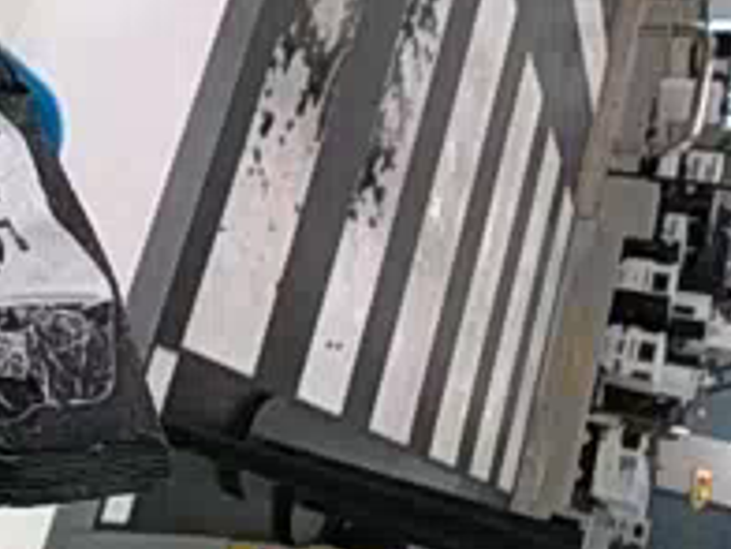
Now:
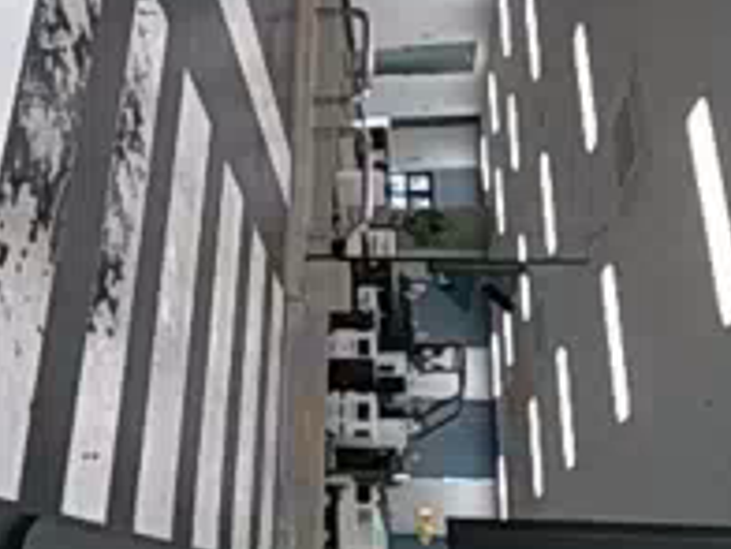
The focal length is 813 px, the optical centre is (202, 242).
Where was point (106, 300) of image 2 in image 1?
[372, 188]
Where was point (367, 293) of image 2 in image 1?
[676, 222]
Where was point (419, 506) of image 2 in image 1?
[697, 466]
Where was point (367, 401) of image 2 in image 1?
[653, 342]
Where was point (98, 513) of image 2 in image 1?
[335, 404]
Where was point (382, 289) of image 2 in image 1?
[695, 220]
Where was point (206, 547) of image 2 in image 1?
[444, 459]
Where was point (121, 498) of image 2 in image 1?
[360, 394]
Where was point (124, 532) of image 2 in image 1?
[359, 427]
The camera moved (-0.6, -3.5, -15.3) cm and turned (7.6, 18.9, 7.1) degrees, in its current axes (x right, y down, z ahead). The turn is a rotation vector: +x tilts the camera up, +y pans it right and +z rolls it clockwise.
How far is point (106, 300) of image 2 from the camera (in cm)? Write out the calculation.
Match in image 1: (372, 188)
Lens distortion: small
Corrected for the turn = (372, 188) rotated by (-7.6, -18.9, -7.1) degrees = (100, 293)
Parallax in y = 293 - 300 = -7 px, too small to triangulate
Depth by eye ≈ 303.1 cm
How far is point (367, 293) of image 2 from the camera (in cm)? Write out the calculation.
Match in image 1: (676, 222)
Lens distortion: small
Corrected for the turn = (676, 222) rotated by (-7.6, -18.9, -7.1) degrees = (367, 291)
Parallax in y = 291 - 293 = -2 px, too small to triangulate
Depth by eye ≈ 992.4 cm
